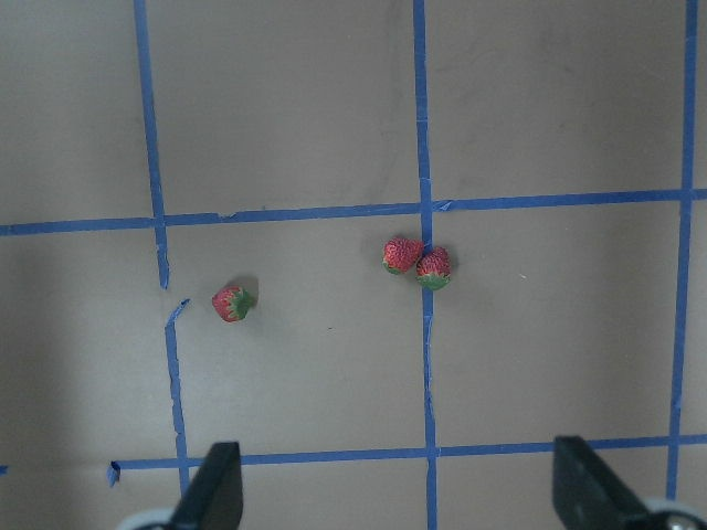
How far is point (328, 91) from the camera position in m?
0.449

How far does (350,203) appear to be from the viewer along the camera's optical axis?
464 mm

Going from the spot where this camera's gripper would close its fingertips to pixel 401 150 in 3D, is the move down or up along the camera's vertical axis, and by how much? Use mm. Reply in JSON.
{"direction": "up", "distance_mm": 161}

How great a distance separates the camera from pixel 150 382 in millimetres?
487

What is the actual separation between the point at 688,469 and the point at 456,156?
380 millimetres

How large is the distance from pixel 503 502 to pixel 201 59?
50.2 cm

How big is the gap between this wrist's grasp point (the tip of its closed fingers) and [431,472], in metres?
0.372

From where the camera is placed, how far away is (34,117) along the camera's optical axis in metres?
0.454

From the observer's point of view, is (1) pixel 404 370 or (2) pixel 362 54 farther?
(1) pixel 404 370

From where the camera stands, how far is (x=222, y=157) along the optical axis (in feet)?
1.503

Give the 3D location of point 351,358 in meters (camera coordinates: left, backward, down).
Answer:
(0.003, -0.483, 0.086)

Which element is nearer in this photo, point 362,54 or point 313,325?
point 362,54

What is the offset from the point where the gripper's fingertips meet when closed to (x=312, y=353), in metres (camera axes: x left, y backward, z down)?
(0.053, -0.322, 0.024)

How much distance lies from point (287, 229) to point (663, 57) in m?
0.362

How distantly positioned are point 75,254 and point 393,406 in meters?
0.328

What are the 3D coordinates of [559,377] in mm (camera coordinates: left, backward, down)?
(-193, -484, 104)

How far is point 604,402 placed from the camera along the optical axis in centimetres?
48.8

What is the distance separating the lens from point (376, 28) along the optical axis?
442 millimetres

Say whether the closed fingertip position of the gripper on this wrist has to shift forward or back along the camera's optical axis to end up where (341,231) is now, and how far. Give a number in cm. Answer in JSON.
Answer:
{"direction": "forward", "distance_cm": 30.7}

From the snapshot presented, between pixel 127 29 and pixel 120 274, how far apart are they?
0.709 feet

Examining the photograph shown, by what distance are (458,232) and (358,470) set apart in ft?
0.819

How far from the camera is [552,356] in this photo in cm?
48.2

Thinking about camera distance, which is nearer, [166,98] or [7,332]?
[166,98]

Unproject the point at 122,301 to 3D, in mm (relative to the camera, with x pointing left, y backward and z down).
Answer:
(217, -476, 33)

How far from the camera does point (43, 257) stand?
47.1 cm
